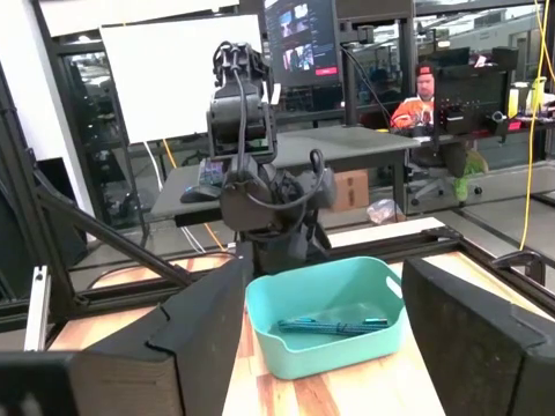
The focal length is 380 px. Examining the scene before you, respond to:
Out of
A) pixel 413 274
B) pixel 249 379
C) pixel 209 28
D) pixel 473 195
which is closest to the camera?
pixel 413 274

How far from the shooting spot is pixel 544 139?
351.1cm

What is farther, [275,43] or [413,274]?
[275,43]

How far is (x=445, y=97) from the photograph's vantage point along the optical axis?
211.2 cm

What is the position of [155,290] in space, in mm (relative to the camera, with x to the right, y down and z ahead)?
(-219, 149, 685)

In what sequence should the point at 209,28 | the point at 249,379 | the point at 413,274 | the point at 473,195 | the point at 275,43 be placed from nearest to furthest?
the point at 413,274 → the point at 249,379 → the point at 275,43 → the point at 209,28 → the point at 473,195

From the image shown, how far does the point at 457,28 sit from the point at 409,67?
604 mm

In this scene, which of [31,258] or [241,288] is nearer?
[241,288]

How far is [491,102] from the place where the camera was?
217.3cm

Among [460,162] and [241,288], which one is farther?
[460,162]

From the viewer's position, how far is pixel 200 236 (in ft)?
9.933

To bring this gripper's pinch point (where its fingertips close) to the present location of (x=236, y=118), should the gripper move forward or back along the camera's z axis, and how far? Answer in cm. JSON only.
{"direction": "forward", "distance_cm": 34.5}

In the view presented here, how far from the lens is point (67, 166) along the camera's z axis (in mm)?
3116

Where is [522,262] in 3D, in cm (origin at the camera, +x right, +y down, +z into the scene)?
(39.7, 8.9, 58.8)

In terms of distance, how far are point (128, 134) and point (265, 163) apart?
2773mm

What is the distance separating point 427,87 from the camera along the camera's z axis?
2764 mm

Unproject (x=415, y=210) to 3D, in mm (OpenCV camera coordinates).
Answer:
(1196, 24, 3188)

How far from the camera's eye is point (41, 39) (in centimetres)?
296.4

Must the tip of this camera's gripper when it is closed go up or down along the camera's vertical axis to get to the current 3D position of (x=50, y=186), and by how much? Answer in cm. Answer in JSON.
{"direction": "up", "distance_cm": 5.2}

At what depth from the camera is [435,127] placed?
218.2 centimetres

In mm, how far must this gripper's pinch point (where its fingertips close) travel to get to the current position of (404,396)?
373

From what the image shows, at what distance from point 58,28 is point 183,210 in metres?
2.831

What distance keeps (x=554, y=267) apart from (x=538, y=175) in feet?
5.923

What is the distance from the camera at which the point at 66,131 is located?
10.320ft

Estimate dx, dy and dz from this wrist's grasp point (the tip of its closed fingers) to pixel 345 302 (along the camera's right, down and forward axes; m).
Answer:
(0.083, 0.117, 0.428)

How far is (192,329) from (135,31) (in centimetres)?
312.3

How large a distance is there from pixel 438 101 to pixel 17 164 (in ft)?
6.895
